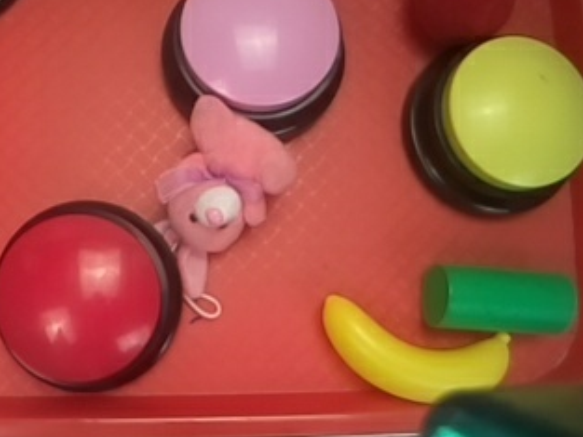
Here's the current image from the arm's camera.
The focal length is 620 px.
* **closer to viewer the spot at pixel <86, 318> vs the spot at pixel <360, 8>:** spot at pixel <86, 318>
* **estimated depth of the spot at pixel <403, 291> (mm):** 300
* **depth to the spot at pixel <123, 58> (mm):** 291
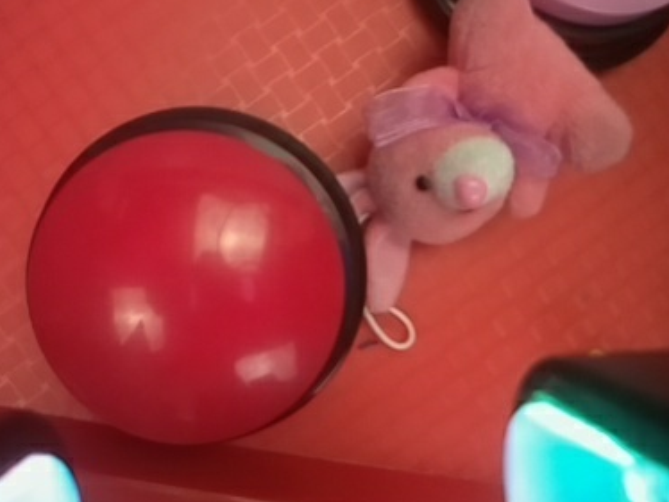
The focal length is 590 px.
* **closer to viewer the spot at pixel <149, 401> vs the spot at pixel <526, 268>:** spot at pixel <149, 401>
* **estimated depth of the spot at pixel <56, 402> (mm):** 156
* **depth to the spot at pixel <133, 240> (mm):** 118
